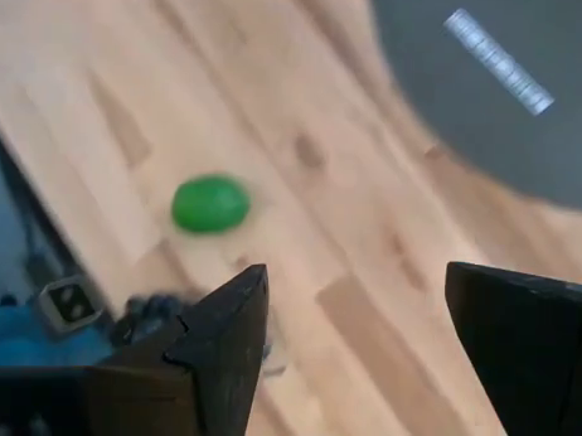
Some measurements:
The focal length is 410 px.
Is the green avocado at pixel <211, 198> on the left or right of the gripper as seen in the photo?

Easy: left.

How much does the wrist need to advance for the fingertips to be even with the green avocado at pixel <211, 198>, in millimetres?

206mm along the approach axis.

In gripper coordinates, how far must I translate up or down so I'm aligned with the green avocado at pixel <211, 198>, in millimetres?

You'd move 48mm down.

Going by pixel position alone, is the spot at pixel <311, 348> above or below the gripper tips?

The spot at pixel <311, 348> appears below the gripper tips in the image.

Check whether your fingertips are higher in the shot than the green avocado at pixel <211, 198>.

No.

